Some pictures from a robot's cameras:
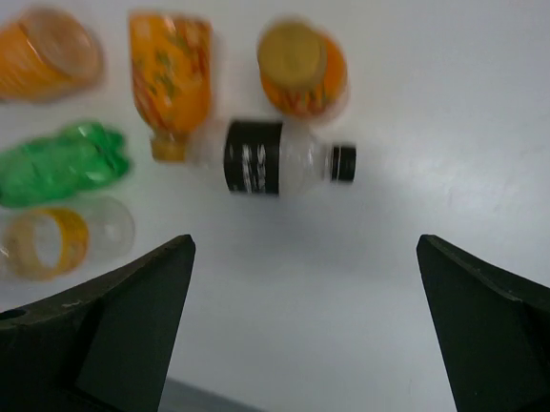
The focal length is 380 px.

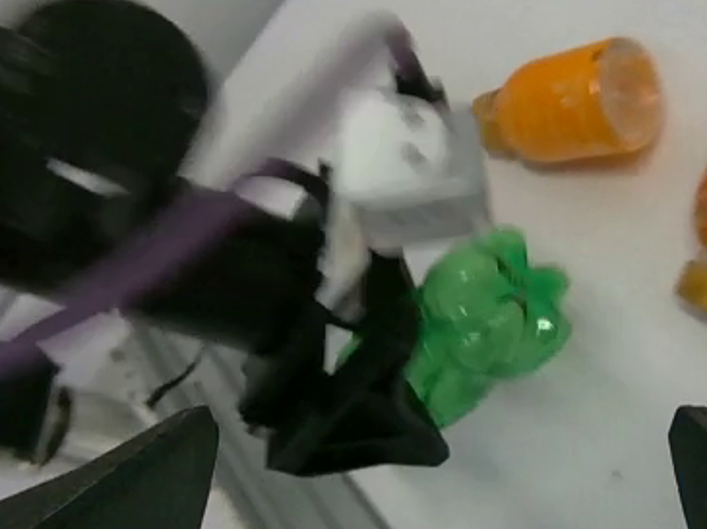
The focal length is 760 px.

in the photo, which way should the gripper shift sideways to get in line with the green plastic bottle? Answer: right
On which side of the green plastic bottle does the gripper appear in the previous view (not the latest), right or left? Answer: right
